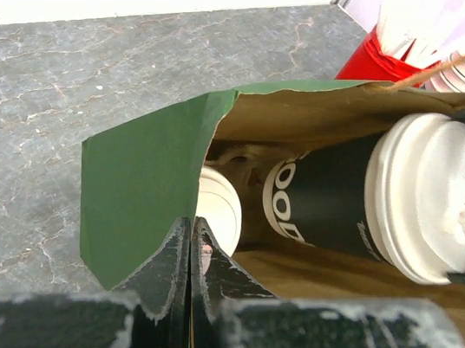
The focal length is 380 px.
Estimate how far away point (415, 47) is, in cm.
50.6
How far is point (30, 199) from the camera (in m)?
0.399
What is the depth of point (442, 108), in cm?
18.7
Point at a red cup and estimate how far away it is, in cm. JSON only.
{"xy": [370, 65], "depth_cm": 50.6}
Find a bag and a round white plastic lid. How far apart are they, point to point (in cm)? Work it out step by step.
Bag: at (321, 278), depth ≈ 26.4 cm
Round white plastic lid: at (439, 197), depth ≈ 18.0 cm
Difference across the image ≈ 6.8 cm
Depth difference = 26.4 - 18.0 = 8.4 cm
Distance = √(difference across the image² + depth difference²) = √(6.8² + 8.4²) = 10.8 cm
